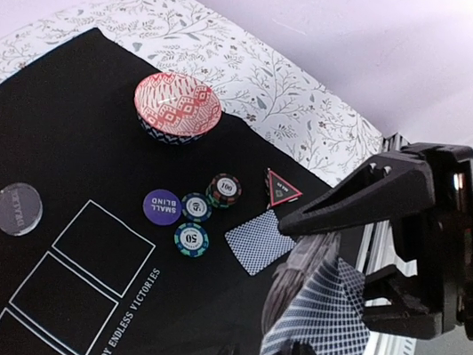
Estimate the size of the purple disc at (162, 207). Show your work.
True size ~ 4.7 cm
Endpoints: (148, 193), (175, 221)
Size in pixels = sqrt((175 - 148)**2 + (221 - 193)**2) = 39 px
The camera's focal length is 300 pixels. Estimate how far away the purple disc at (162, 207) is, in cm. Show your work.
Depth = focal length * true size / size in pixels = 300 * 4.7 / 39 = 36.2 cm
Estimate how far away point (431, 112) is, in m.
0.669
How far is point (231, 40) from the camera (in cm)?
59.4
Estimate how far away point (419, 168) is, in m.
0.120
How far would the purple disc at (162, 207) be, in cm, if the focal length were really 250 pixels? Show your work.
Depth = focal length * true size / size in pixels = 250 * 4.7 / 39 = 30.1 cm
